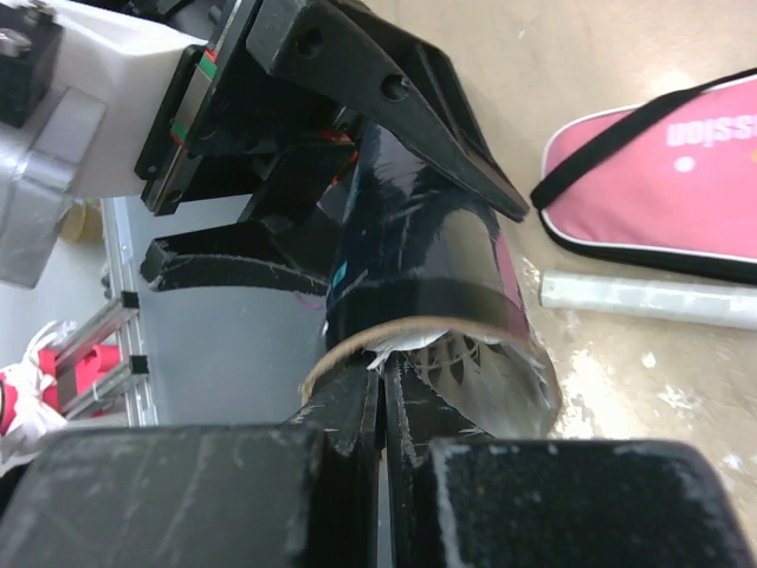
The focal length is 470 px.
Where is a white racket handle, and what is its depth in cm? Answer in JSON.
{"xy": [726, 307], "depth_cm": 28.8}
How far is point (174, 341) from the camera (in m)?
0.66
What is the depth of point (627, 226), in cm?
32.0
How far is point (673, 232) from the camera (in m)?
0.30
